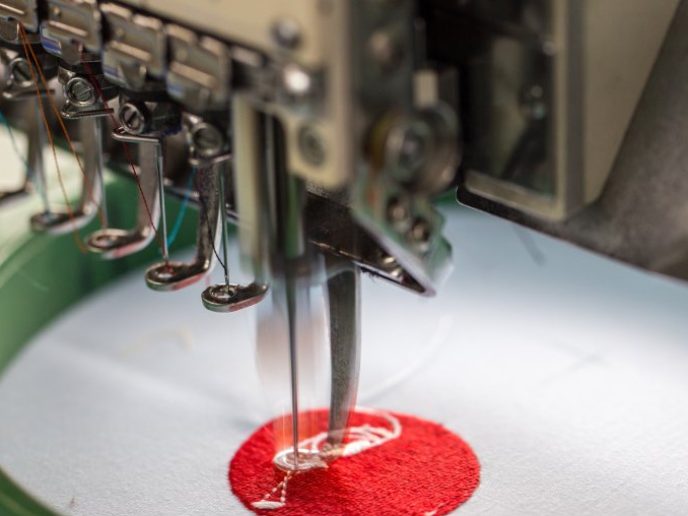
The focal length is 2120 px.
The presser foot at pixel [118, 242] appears at a camera distance of 15.1 inches.
